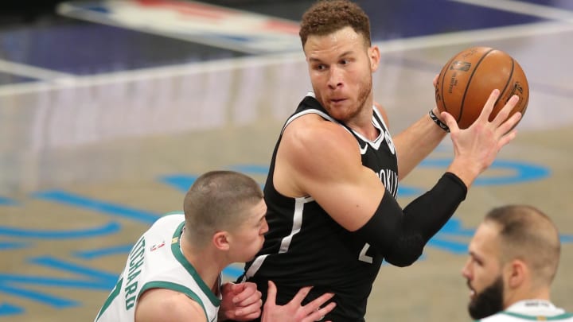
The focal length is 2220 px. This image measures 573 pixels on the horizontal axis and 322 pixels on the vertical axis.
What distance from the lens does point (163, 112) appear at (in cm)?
2212

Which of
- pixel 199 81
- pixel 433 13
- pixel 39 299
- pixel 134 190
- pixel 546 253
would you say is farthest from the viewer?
pixel 433 13

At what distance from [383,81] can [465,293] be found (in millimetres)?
8232

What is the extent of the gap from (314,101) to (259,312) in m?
0.95

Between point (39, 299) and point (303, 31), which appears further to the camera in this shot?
point (39, 299)

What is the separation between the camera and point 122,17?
28.1 m

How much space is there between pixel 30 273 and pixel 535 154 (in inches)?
226

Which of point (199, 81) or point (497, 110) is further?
point (199, 81)

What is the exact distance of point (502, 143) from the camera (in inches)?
356

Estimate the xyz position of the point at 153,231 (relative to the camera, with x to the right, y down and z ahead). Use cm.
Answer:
(-57, 31, 956)

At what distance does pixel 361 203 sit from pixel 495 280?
3.81ft

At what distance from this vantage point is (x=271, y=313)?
933 centimetres

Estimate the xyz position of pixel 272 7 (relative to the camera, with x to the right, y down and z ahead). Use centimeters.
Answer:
(-18, -198, 2855)

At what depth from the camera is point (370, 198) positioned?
8844 mm

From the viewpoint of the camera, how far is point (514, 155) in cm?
2000

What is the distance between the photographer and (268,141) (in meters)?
20.5

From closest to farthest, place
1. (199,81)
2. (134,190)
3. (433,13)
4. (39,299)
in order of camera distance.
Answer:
(39,299) → (134,190) → (199,81) → (433,13)

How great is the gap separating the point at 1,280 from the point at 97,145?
194 inches

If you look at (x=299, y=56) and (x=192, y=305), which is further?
(x=299, y=56)

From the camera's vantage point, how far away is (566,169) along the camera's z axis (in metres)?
19.2

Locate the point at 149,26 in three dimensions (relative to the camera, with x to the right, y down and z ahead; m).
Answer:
(-1.68, -1.65, 27.14)

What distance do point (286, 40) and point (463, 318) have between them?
11.6 m

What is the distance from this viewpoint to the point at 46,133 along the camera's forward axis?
21234 millimetres
